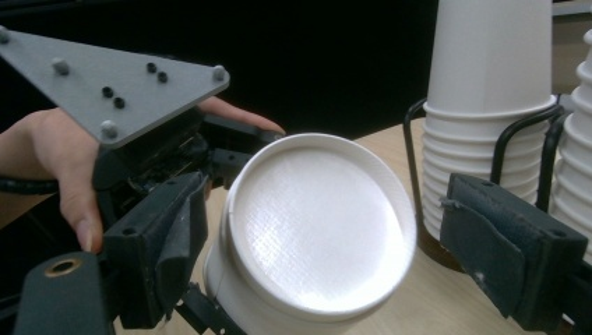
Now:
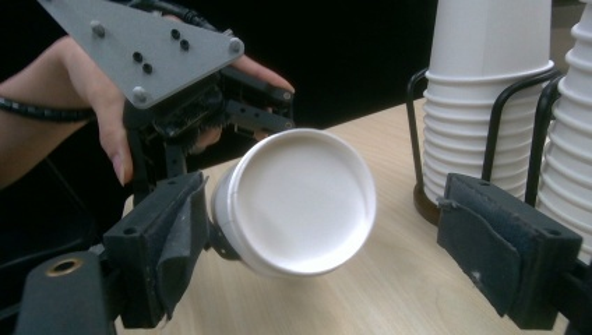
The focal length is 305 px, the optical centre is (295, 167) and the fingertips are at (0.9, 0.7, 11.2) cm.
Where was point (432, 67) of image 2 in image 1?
[430, 100]
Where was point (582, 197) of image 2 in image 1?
out of view
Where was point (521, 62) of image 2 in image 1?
[523, 98]
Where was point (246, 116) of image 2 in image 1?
[236, 163]
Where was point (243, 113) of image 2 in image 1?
[232, 161]
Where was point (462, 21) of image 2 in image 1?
[461, 56]
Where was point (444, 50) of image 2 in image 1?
[443, 84]
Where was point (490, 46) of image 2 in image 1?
[491, 83]
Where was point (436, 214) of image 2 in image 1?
[441, 251]
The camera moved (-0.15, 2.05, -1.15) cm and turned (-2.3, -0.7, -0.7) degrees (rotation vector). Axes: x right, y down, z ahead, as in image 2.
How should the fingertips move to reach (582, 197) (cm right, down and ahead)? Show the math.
Match in image 1: out of view, so can't triangulate
Estimated depth ≈ 17.3 cm
Right of the camera ≈ 16.5 cm
Down from the camera ≈ 1.7 cm
Offset = (right, down, depth) − fingertips = (16.5, 1.7, 17.3) − (0.9, 0.7, 11.2) = (15.6, 1.0, 6.1) cm
Between the fingers? no
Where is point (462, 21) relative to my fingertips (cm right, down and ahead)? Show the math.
Match in image 1: (461, 56)
Lens distortion: small
With the camera's turn undone = (461, 56) rotated by (2.3, 0.7, 0.7) degrees = (470, 43)
Disparity in y = 43 − 21 = 22 px
Pixels from centre = 43 − 167 = -124 px
Depth = (focal length × move down − pixels from centre × move ahead) / disparity = (305 × 2.05 − (-124) × (-1.15)) / 22 = (625.25 − 142.6) / 22 = 482.65 / 22 = 21.9 cm
Right of the camera ≈ 12.2 cm
Down from the camera ≈ -10.6 cm
Offset = (right, down, depth) − fingertips = (12.2, -10.6, 21.9) − (0.9, 0.7, 11.2) = (11.3, -11.3, 10.7) cm
Between the fingers? no
